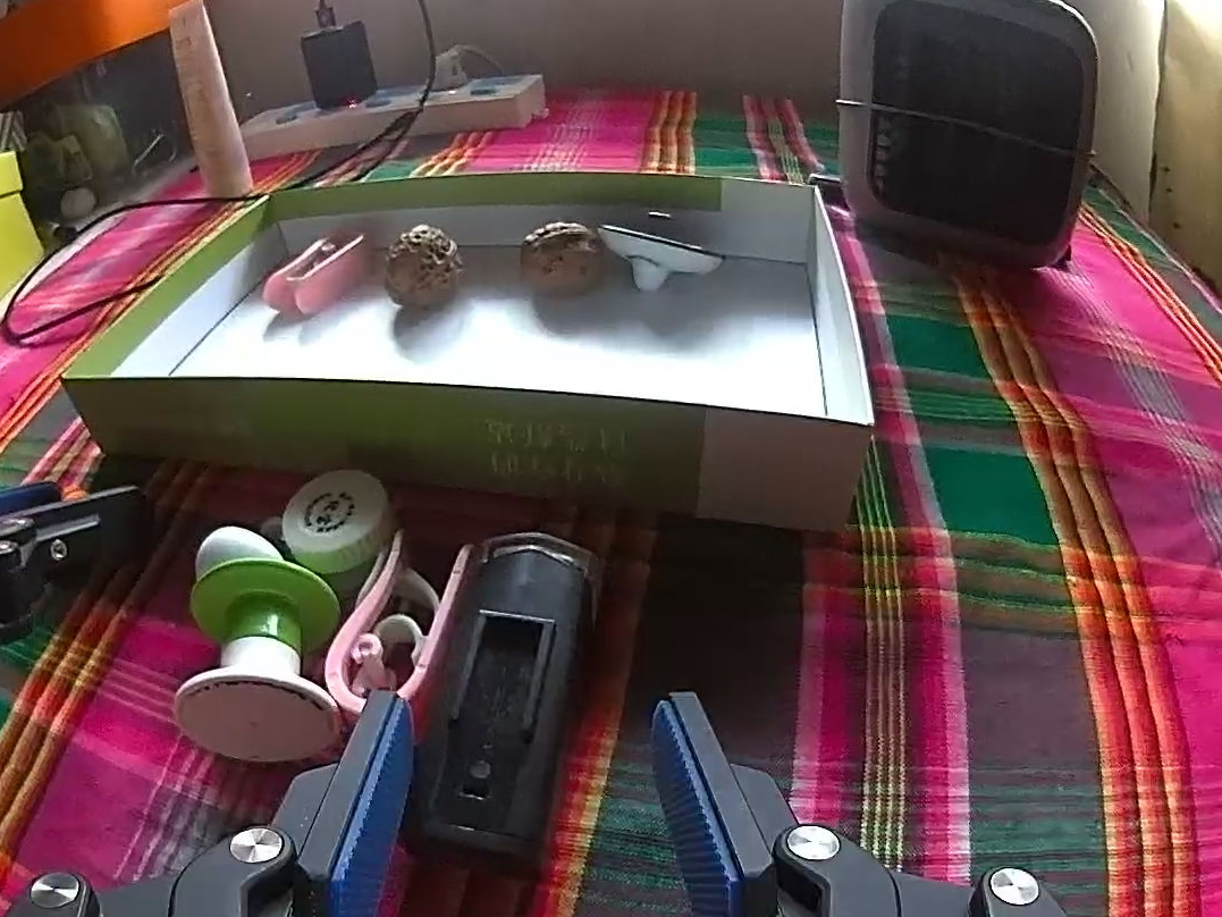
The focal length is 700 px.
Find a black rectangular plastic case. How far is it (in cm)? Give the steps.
Location: (515, 683)
Endpoints: (442, 687), (568, 712)
Apparent size = sqrt((568 - 442)^2 + (712 - 687)^2) = 128 px
Real size ≈ 2.3 cm
Distance = focal length * real size / apparent size = 700 * 2.3 / 128 = 12.6 cm
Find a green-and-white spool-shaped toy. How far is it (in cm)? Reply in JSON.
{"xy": [260, 638], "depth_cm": 13.2}
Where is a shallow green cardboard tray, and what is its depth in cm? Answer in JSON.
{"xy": [487, 445], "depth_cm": 16.6}
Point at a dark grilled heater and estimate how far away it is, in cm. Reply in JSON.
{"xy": [969, 127], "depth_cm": 20.8}
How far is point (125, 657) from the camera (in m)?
0.161
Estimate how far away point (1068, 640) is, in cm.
13.1
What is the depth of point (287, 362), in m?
0.240
